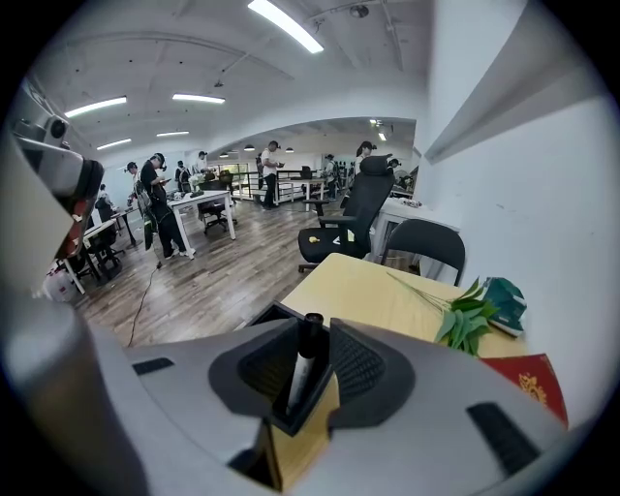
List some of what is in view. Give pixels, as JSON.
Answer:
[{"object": "single marker", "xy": [302, 363]}]

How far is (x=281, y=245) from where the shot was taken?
7.141ft

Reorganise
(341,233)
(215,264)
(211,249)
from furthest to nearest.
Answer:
(211,249), (215,264), (341,233)

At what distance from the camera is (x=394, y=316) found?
27.0 centimetres

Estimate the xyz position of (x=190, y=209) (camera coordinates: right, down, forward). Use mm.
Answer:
(-4289, -1348, 4148)

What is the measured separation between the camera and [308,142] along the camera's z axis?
4.665 m

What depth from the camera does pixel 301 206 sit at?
429.1cm

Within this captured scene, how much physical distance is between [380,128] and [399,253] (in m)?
4.341

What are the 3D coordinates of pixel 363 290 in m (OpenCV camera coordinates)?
(0.125, 0.104, 0.346)

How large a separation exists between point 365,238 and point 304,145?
17.377 feet

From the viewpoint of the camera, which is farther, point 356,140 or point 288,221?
point 356,140

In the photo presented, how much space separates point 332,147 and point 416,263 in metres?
4.617

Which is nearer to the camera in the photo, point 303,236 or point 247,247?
point 303,236

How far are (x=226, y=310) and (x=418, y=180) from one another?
11.477 ft

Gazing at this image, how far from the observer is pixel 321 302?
312mm

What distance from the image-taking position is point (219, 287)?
134.7 cm

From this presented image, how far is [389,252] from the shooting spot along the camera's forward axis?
6.581ft

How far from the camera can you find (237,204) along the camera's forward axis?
4.523m
